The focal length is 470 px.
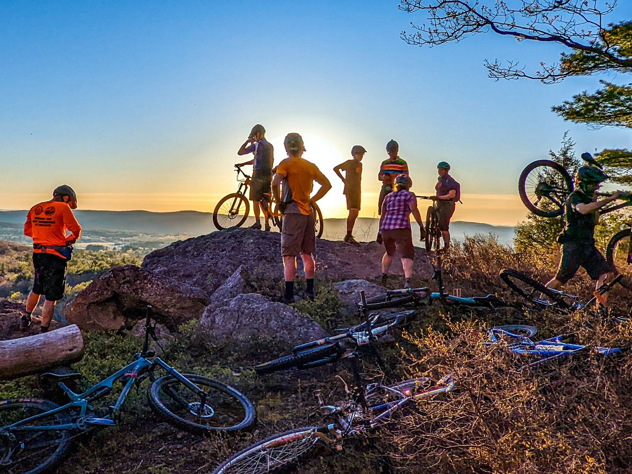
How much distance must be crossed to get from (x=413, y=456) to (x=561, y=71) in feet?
42.6

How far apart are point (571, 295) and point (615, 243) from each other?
1385 mm

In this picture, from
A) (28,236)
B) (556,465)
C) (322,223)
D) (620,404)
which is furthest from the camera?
(322,223)

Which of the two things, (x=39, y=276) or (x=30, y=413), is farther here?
(x=39, y=276)

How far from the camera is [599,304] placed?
668 cm

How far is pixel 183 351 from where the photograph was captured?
8.00 meters

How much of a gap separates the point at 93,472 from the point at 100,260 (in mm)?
26665

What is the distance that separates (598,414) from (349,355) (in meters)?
2.21

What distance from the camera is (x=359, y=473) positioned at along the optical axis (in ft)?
13.8

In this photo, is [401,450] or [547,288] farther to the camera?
[547,288]

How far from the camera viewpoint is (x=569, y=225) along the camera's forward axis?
752 cm

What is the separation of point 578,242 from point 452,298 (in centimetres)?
205

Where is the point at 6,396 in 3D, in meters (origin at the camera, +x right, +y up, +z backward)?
(-4.12, -2.11, -5.78)

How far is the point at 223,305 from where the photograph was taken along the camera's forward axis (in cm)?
884

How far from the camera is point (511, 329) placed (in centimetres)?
662

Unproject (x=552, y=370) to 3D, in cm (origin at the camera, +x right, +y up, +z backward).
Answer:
(245, -141, -539)

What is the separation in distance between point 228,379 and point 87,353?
2983 millimetres

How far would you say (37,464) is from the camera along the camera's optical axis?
14.3 feet

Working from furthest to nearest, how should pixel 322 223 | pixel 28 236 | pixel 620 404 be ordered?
1. pixel 322 223
2. pixel 28 236
3. pixel 620 404

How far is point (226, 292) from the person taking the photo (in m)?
10.1

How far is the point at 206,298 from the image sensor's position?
33.9ft

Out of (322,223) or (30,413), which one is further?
(322,223)

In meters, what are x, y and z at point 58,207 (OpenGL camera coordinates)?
(-4.38, 0.50, -7.38)
